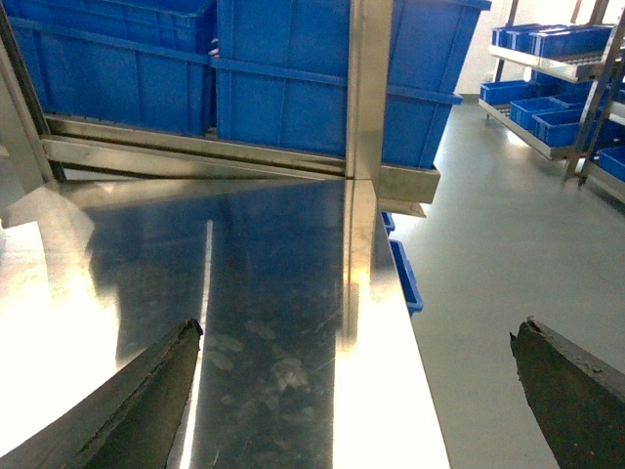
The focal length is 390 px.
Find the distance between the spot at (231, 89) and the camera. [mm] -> 744 millimeters
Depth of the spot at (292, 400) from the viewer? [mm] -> 323 millimeters
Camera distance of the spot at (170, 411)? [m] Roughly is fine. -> 0.09 meters
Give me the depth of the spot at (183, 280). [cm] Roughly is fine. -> 47 centimeters
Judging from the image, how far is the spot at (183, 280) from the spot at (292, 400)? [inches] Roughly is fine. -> 9 inches
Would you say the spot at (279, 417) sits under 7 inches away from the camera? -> no
